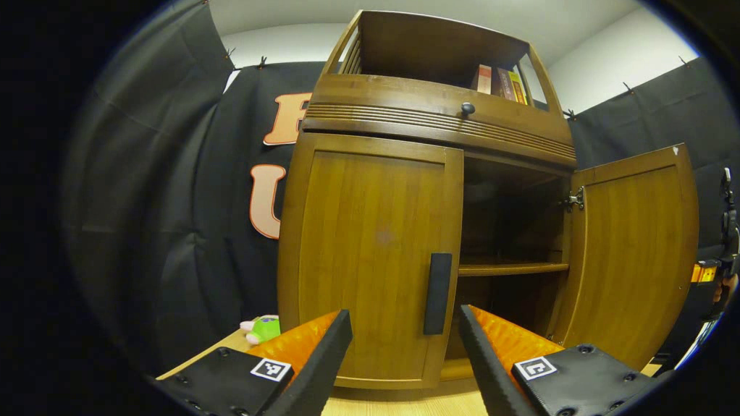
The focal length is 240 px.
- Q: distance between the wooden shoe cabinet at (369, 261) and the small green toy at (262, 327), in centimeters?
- 45.8 centimeters
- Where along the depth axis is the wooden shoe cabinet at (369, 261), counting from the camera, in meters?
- 0.333 meters
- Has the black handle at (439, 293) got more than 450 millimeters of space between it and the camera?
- no
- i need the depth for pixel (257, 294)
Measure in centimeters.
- 84.2 centimeters
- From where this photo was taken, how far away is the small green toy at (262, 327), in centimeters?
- 51.5 centimeters
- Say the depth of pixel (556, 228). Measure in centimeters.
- 40.2 centimeters
